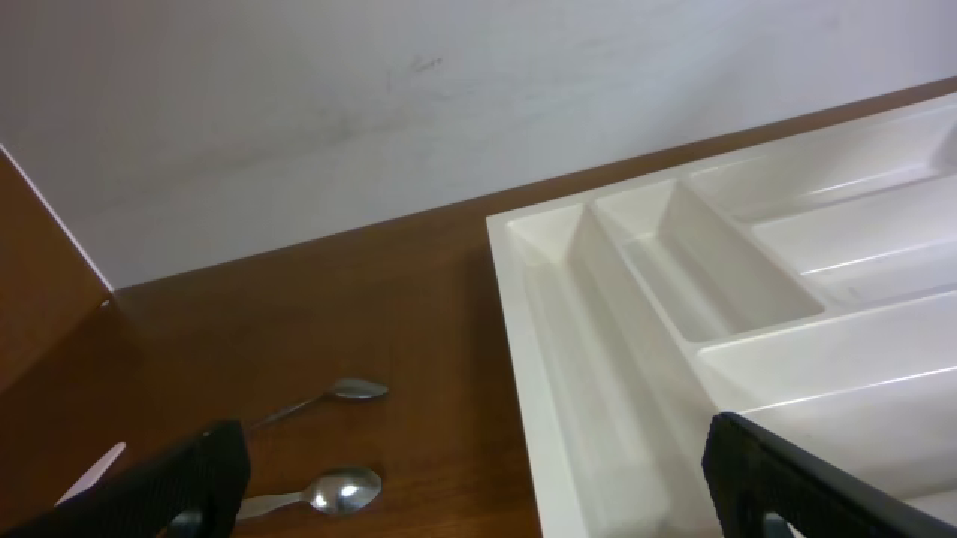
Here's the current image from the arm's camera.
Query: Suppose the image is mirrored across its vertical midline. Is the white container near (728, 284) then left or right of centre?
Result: Left.
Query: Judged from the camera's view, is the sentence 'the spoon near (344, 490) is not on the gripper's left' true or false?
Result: False.
